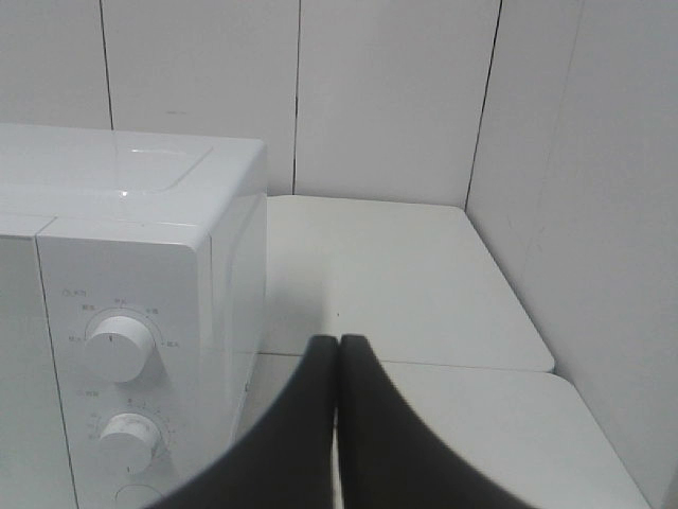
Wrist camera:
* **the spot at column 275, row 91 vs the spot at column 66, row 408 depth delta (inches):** 25.1
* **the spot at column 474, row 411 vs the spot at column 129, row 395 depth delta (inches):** 8.4
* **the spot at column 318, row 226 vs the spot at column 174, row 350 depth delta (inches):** 25.9
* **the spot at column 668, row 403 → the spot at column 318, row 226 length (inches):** 25.4
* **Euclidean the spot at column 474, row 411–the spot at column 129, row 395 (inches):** 14.2
